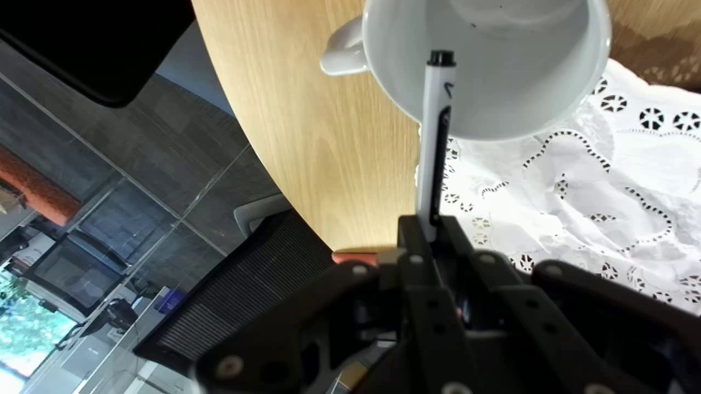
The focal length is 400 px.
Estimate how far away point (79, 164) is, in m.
2.745
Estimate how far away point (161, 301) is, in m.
4.473
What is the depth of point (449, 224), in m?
0.156
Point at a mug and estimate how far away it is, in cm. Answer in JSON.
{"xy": [529, 45], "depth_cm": 21.6}
